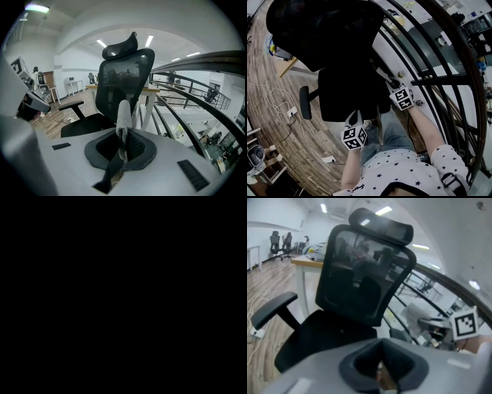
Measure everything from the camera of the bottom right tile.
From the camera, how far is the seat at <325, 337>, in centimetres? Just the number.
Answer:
34.6
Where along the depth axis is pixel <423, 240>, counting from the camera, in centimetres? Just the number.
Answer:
265.1
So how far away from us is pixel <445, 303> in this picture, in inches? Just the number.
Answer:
112.0
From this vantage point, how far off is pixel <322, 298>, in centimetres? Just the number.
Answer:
43.9
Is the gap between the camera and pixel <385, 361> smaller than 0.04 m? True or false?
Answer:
false
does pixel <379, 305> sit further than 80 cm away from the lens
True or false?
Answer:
false
